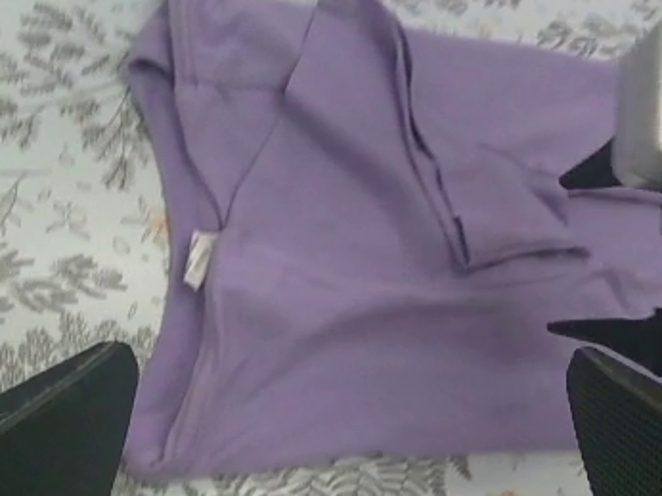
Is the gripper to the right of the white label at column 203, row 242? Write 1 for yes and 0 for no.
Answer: 1
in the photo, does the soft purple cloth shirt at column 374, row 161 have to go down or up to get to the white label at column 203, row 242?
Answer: Down.
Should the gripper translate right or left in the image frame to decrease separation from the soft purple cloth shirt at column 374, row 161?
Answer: Right.
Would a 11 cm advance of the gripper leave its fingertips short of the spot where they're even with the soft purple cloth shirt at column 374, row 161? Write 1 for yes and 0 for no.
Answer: 1
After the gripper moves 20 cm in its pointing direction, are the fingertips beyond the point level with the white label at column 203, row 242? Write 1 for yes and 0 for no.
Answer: 1
